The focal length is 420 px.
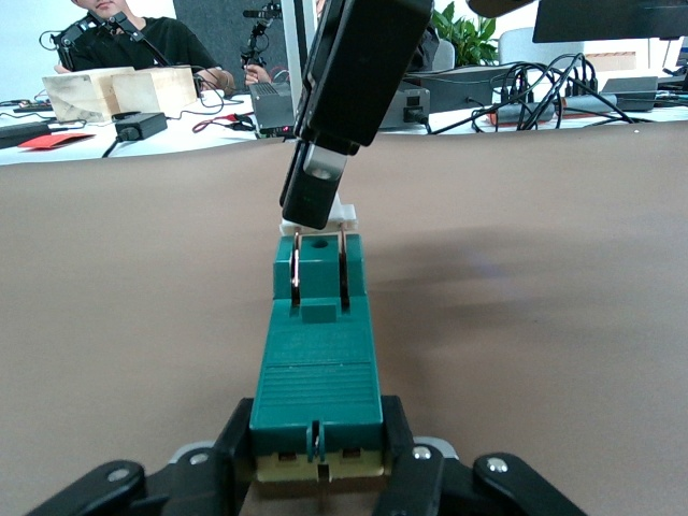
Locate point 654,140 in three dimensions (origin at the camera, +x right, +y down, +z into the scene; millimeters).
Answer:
(368, -147, 495)

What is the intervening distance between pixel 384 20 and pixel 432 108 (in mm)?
681

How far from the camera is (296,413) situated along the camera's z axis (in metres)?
0.13

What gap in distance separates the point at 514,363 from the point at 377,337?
0.208 feet

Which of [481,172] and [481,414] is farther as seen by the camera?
[481,172]

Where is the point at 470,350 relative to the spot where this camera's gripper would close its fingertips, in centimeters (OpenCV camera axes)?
(6.7, -2.1, 2.9)

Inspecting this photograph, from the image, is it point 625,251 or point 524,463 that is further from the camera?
point 625,251

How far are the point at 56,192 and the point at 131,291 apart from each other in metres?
0.28

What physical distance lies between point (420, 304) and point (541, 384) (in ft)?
0.24

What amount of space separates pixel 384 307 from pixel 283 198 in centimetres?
7.9

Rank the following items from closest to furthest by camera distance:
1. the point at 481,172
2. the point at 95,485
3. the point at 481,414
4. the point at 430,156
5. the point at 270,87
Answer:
the point at 95,485
the point at 481,414
the point at 481,172
the point at 430,156
the point at 270,87

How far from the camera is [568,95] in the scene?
2.232ft

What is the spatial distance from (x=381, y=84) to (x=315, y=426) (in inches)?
4.67

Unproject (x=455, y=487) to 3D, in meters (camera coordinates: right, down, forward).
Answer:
(0.028, 0.058, 0.108)

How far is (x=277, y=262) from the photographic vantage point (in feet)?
0.59

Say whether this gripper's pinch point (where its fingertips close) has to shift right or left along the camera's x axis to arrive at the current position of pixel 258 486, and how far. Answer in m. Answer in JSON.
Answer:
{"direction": "left", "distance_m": 0.020}

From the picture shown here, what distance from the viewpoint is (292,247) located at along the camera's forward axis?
0.628 ft

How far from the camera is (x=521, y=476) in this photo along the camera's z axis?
0.10m

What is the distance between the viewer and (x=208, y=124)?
75.4cm

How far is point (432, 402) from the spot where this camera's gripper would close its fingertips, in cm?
4.5

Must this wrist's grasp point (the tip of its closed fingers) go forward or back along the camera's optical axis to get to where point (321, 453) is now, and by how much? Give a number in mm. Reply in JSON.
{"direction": "back", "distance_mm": 38}

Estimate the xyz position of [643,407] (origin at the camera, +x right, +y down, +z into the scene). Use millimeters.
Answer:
(114, 56, 159)

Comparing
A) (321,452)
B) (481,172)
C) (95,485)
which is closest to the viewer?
(95,485)

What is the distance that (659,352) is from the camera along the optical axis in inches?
7.27

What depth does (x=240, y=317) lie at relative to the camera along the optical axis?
22.7 cm

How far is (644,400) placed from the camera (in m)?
0.16
